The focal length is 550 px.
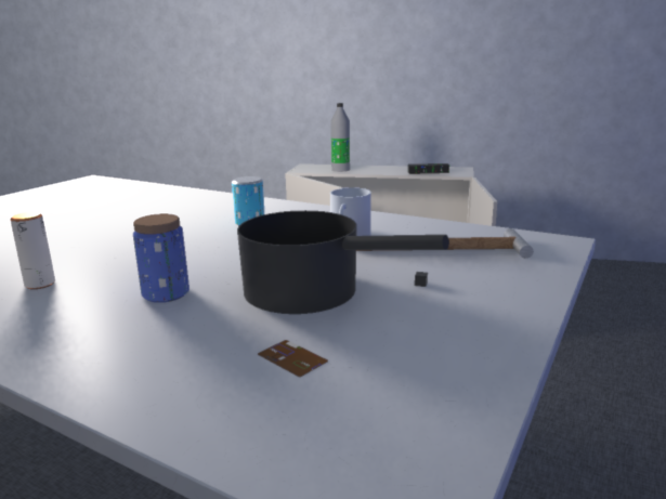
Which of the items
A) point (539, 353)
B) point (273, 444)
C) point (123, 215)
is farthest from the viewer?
point (123, 215)

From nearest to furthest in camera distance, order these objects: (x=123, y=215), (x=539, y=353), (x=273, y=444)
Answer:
(x=273, y=444), (x=539, y=353), (x=123, y=215)

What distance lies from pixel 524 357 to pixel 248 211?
753 millimetres

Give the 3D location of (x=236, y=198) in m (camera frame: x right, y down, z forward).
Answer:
(-0.228, -0.120, 1.288)

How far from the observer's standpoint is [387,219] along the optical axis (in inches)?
53.12

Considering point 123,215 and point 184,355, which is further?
point 123,215

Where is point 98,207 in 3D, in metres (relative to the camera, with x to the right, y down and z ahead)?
(-0.660, -0.119, 1.518)

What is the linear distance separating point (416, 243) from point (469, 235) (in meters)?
0.476

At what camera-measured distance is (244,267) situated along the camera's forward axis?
889 mm

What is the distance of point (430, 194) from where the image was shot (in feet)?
8.866

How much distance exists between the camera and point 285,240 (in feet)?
3.347

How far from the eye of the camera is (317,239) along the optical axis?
1019mm

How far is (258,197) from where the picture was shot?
129.1 centimetres

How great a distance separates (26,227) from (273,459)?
653 millimetres

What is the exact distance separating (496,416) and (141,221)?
2.000 feet

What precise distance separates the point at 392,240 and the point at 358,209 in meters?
0.373

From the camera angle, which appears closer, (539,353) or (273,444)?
(273,444)

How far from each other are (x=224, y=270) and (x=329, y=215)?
0.232m

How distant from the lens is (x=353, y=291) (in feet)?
3.031

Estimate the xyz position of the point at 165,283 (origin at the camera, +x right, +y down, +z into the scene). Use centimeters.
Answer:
(-27.7, 5.5, 89.6)

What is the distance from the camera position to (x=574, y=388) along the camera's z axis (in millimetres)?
1962

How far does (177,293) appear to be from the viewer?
2.994 feet
